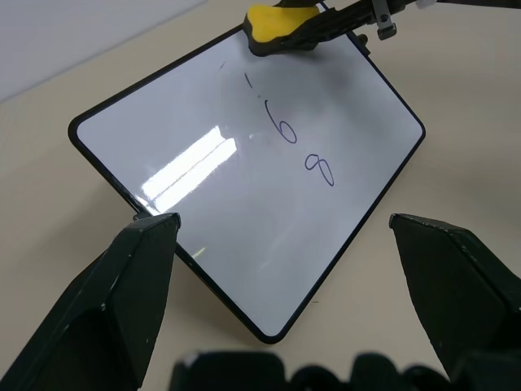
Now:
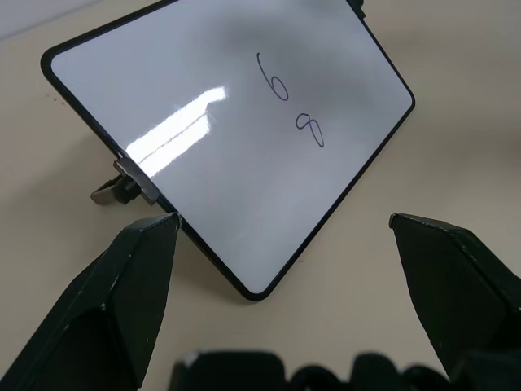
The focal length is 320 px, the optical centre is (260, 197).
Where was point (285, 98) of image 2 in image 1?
[293, 140]
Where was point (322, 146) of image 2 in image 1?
[332, 184]
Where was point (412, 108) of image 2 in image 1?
[422, 138]
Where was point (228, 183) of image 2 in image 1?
[240, 229]
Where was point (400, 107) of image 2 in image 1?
[410, 139]
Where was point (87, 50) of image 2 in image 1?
[108, 115]
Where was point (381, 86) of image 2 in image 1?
[389, 120]
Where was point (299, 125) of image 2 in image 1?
[309, 165]
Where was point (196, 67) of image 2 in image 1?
[208, 120]
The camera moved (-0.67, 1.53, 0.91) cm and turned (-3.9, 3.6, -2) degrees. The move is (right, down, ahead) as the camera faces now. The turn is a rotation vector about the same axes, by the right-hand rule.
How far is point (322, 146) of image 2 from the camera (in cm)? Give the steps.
Same point in image 1: (332, 184)
Lens distortion: small
Without the rotation = (332, 184) rotated by (3.9, -3.6, 2) degrees = (312, 165)
Parallax in y = 165 - 146 = 19 px
Pixels from centre = 165 - 197 = -32 px
Depth = (focal length · move down - pixels from centre · move ahead) / parallax = (320 · 1.53 - (-32) · 0.91) / 19 = (489.6 - (-29.12)) / 19 = 518.72 / 19 = 27.3 cm
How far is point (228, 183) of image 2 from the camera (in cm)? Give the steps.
Same point in image 1: (240, 229)
Lens distortion: small
Without the rotation = (240, 229) rotated by (3.9, -3.6, 2) degrees = (219, 206)
Parallax in y = 206 - 183 = 23 px
Pixels from centre = 206 - 197 = 9 px
Depth = (focal length · move down - pixels from centre · move ahead) / parallax = (320 · 1.53 - 9 · 0.91) / 23 = (489.6 - 8.19) / 23 = 481.41 / 23 = 20.9 cm
